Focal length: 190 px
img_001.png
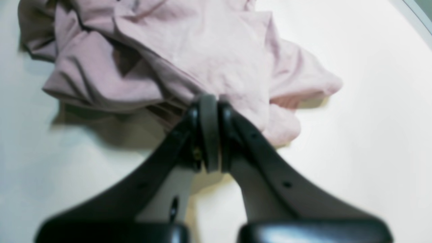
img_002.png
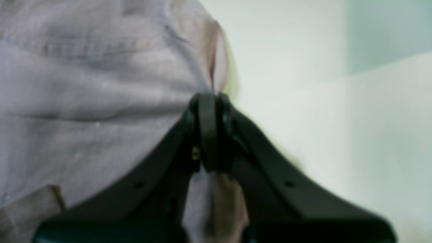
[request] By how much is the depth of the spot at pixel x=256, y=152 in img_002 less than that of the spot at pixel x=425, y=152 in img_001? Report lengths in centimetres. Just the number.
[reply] 14.9
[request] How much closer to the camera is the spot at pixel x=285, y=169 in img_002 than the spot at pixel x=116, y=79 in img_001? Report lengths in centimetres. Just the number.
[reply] 7.7
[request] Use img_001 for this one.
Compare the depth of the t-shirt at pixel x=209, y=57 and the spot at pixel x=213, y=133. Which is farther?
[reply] t-shirt at pixel x=209, y=57
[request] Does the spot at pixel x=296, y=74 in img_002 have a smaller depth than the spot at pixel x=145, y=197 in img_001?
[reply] nope
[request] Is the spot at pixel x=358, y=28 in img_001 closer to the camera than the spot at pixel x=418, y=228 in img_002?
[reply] nope
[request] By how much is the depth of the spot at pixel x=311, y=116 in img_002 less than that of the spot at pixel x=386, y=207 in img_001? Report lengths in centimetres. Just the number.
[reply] 7.9
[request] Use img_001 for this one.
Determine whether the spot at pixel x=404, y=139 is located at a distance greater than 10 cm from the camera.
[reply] yep
